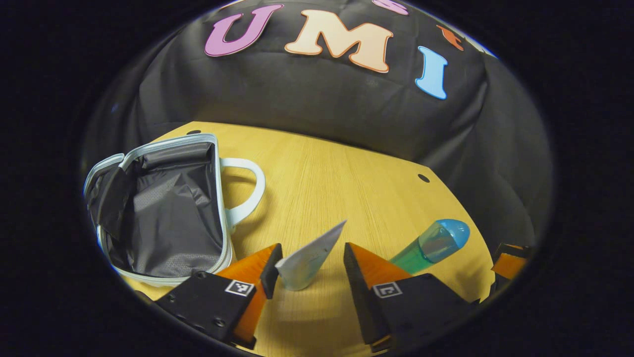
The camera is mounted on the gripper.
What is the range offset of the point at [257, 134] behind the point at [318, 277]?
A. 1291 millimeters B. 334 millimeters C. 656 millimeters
B. 334 millimeters
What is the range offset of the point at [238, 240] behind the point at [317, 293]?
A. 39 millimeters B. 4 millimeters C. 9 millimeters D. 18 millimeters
A. 39 millimeters
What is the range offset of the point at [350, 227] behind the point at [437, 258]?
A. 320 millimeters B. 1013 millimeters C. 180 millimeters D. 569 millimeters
C. 180 millimeters
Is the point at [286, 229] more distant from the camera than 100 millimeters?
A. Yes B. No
A. Yes
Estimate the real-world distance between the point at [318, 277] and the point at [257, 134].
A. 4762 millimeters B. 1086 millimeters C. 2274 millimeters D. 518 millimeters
D. 518 millimeters
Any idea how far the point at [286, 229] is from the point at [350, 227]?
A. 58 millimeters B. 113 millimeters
B. 113 millimeters
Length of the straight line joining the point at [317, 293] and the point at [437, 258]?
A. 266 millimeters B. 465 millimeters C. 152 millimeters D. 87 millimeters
C. 152 millimeters
